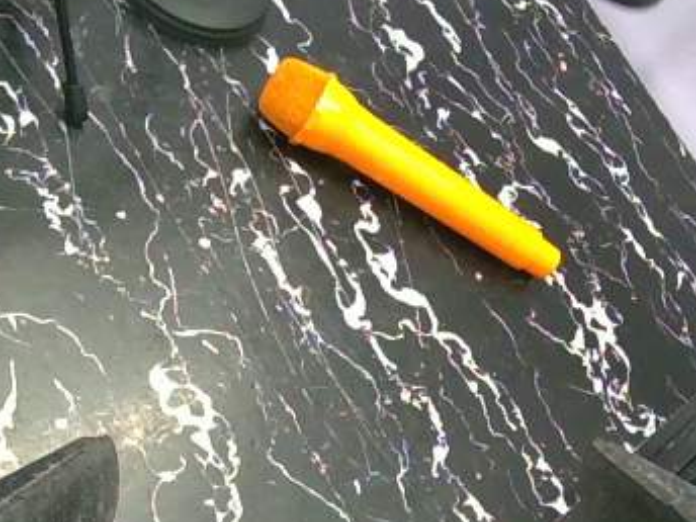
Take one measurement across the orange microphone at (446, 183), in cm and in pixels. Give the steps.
Real size ≈ 22.1 cm
Endpoints: (267, 82), (547, 240)
Apparent size = √((547 - 267)² + (240 - 82)²) = 322 px
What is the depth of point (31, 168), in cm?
42.7
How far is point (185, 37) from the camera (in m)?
0.505
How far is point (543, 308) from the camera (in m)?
0.576
